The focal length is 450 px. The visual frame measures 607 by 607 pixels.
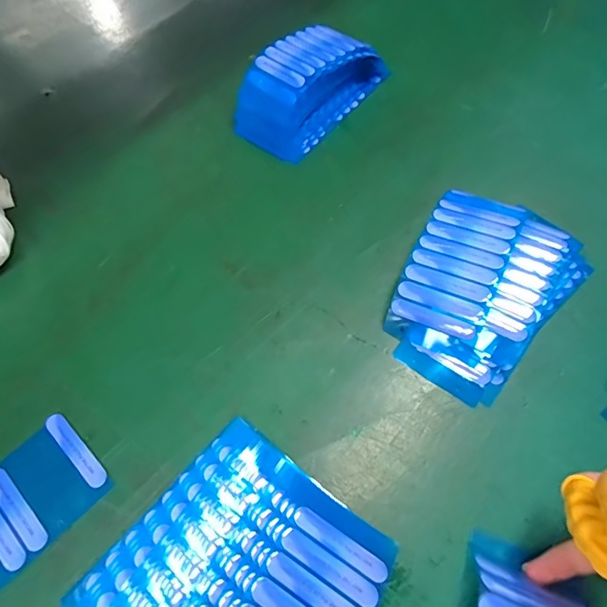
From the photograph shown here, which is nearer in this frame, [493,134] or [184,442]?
[184,442]

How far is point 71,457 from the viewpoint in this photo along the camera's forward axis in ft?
0.812

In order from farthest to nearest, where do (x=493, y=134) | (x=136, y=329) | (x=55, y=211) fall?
(x=493, y=134)
(x=55, y=211)
(x=136, y=329)

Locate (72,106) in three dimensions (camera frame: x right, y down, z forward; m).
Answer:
(-0.209, -0.178, 0.408)

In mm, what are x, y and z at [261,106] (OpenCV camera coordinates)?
(-34, -159, 362)

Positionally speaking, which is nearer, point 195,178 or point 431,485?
point 431,485

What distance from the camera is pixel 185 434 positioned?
25.7 cm

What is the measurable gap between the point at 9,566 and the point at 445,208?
0.318 m

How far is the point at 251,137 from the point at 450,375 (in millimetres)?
243

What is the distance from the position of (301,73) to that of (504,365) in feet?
0.853

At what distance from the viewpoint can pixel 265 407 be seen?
0.869 ft

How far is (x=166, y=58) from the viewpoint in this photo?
45.1 centimetres

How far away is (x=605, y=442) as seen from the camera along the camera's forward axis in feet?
0.838

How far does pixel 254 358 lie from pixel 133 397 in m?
0.074

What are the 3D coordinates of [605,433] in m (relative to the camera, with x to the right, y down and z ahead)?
(0.173, 0.074, 0.258)

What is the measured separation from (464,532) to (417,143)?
11.47 inches

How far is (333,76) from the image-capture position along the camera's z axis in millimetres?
364

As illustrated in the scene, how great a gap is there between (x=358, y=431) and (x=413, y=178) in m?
0.208

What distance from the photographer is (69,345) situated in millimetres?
285

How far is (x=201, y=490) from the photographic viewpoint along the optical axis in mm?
233

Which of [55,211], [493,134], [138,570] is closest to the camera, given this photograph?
[138,570]

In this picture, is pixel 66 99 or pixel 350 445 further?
pixel 66 99

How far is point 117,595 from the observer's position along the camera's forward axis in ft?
0.687
